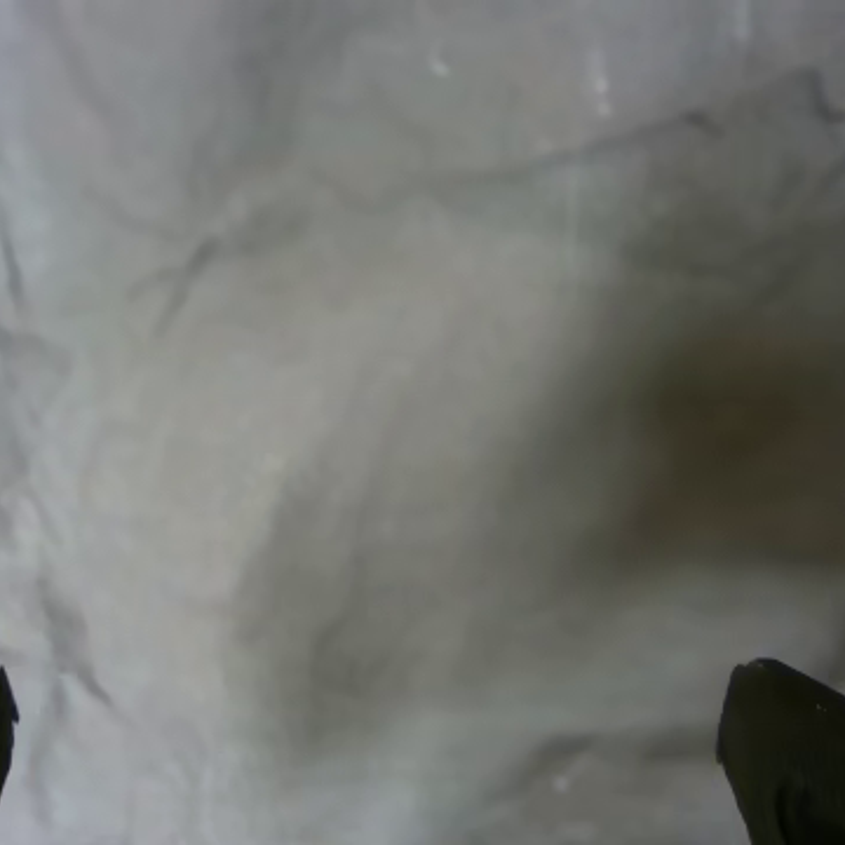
> Can you tell me the distance from the gripper's fingers to the grey cloth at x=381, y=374?
7.0 cm
